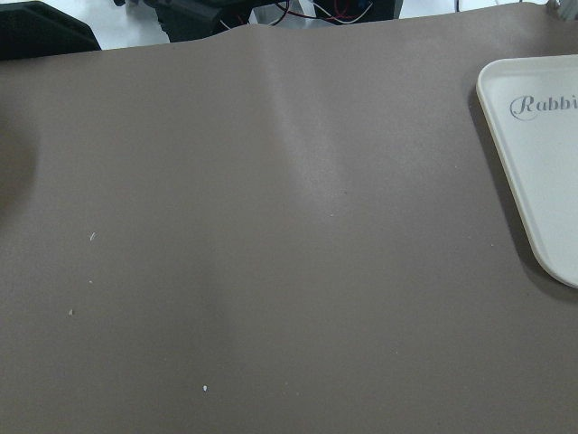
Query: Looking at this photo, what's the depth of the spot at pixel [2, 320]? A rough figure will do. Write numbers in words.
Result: thirty centimetres
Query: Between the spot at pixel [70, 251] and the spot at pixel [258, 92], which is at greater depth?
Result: the spot at pixel [258, 92]
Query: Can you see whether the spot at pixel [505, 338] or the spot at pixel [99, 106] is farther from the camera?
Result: the spot at pixel [99, 106]
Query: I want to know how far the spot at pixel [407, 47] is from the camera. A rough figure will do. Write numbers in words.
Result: forty-two centimetres
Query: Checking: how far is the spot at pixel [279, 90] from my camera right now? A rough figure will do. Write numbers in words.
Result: thirty-nine centimetres
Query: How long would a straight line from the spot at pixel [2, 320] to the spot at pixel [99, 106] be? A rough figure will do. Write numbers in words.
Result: twenty centimetres
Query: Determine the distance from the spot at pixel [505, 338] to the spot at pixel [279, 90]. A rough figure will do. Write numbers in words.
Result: twenty-eight centimetres
